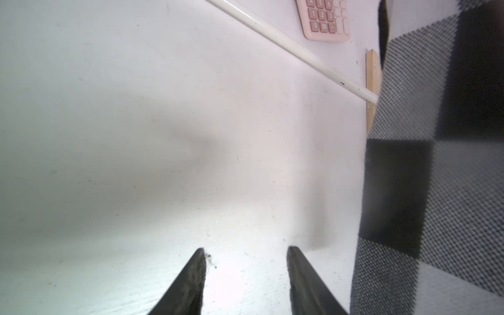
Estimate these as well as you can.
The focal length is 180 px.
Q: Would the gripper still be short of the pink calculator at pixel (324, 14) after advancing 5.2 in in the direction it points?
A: Yes
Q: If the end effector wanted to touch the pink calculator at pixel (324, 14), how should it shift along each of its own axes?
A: Right by 124 mm / up by 150 mm / forward by 290 mm
